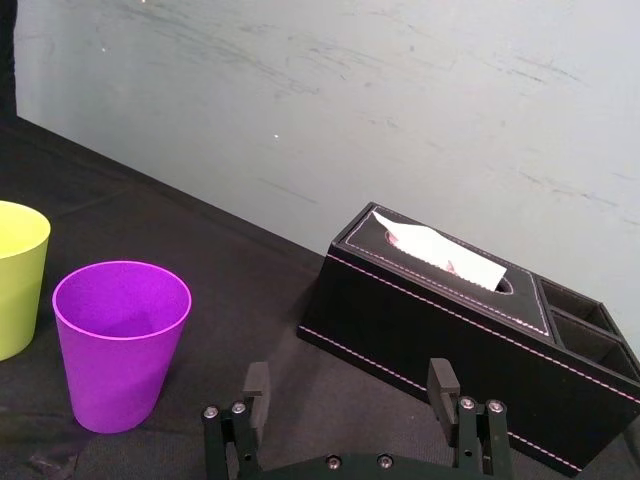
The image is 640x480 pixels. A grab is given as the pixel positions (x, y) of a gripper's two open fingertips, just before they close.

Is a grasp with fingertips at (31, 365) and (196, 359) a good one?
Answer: Yes

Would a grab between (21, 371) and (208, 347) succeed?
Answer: Yes

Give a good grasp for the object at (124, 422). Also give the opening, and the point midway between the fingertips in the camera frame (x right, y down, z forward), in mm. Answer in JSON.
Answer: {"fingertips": [[26, 339], [203, 338]], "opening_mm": 85, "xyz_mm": [-109, 50, 212]}

